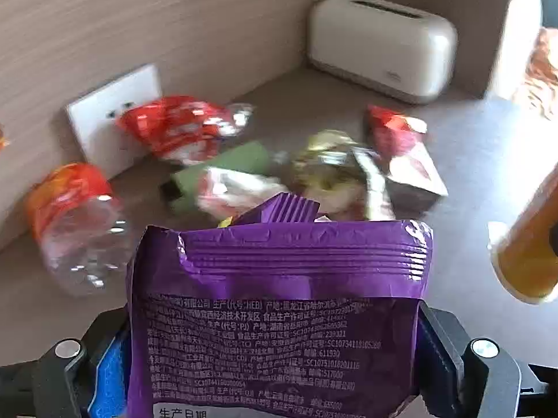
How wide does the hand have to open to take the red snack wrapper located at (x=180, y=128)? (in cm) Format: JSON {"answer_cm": 6}
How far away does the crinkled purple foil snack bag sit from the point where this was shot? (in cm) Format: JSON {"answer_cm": 8}
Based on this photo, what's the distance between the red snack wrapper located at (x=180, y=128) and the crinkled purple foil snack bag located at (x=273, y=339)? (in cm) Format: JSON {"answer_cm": 22}
